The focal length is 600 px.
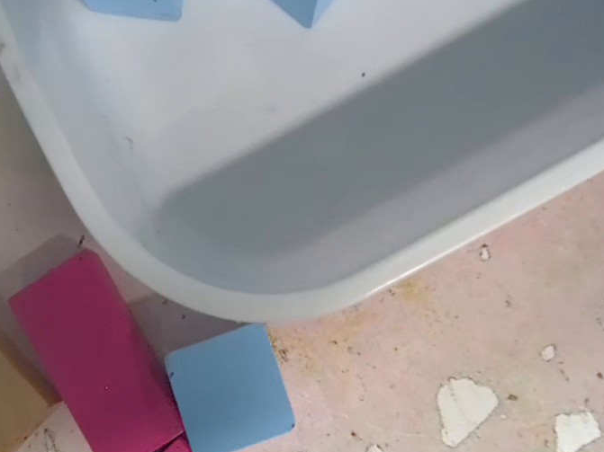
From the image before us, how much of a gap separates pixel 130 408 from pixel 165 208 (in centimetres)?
5.9

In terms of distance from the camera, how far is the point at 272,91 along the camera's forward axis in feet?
0.645

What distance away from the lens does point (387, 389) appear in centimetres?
19.2

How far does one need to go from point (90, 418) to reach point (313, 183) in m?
0.097

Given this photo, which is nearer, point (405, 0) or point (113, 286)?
point (113, 286)

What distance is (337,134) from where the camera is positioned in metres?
0.197

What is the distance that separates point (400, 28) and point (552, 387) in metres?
0.116

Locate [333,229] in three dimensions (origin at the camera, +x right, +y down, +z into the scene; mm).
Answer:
(8, 2, 193)

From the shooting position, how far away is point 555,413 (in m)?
0.195

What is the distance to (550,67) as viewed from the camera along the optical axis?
0.668 feet

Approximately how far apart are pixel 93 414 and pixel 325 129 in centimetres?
10.9

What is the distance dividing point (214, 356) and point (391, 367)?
60mm

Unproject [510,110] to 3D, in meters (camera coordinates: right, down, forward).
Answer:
(0.063, -0.032, 0.202)

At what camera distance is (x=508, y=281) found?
0.649 ft

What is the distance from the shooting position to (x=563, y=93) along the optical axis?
204 mm

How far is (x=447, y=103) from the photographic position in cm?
20.0

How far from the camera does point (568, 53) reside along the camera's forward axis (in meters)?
0.205

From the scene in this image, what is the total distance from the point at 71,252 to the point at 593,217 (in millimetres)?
165

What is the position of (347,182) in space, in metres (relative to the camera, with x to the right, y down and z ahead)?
(0.013, -0.011, 0.195)
